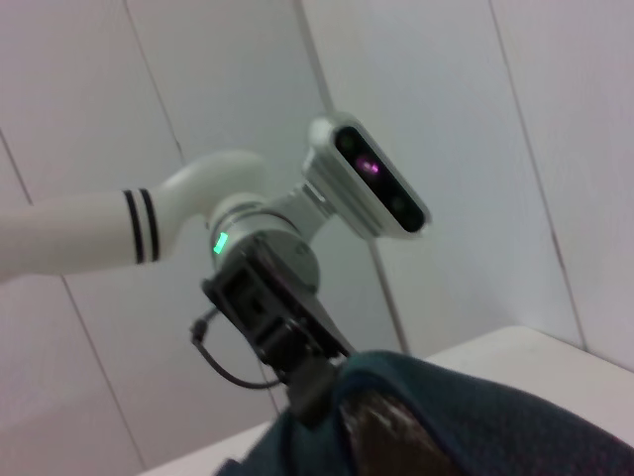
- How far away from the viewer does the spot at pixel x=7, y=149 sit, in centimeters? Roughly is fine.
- roughly 145 cm
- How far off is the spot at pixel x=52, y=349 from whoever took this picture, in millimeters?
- roughly 1534 mm
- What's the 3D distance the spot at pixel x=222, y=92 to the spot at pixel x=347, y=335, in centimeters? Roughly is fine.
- roughly 70 cm
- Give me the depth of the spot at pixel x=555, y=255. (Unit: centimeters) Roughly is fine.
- roughly 70 cm
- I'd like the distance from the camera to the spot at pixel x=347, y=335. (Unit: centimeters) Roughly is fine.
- roughly 160 cm
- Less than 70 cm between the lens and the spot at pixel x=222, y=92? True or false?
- false
